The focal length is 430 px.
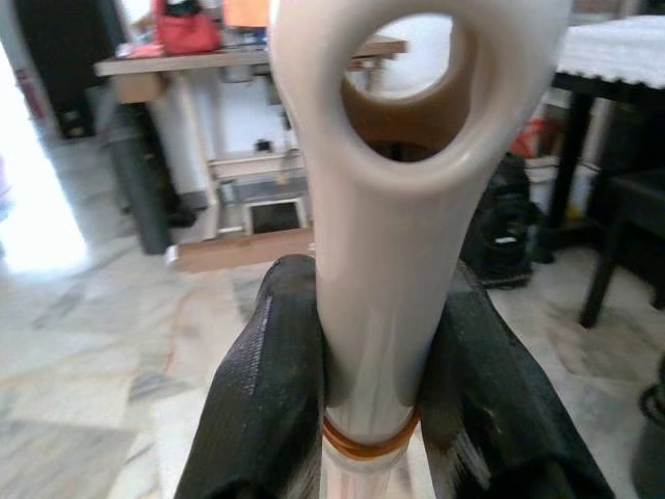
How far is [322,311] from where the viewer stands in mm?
72

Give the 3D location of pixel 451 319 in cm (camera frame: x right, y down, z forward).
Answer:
(1.9, 1.2, 7.1)

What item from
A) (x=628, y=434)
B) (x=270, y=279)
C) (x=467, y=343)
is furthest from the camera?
(x=628, y=434)

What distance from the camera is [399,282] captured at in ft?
0.20

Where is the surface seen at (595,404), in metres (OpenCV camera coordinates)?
(0.573, 0.346, 0.939)

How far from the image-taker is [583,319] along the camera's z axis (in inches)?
44.82

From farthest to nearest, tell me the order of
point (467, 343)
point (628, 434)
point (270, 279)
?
point (628, 434) → point (270, 279) → point (467, 343)

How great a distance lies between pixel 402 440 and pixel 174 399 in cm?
107.4

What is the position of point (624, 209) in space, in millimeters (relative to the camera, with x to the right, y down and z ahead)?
(647, -88, 954)

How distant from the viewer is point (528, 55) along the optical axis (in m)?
0.07

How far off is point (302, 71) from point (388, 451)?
0.08 meters

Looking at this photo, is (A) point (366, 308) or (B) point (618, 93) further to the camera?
(B) point (618, 93)

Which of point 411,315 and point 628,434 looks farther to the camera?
point 628,434

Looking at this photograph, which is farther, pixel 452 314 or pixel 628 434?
pixel 628 434

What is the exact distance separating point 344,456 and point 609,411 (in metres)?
1.06

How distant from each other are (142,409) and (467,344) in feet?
3.69

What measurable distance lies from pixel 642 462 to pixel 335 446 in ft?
3.19

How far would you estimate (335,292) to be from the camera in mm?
67

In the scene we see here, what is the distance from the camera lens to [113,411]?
3.305 feet

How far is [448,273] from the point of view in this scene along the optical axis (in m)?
0.06

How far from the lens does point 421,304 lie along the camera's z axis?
6.4 centimetres

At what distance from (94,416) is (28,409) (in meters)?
0.17

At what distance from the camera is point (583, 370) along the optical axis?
3.342 feet
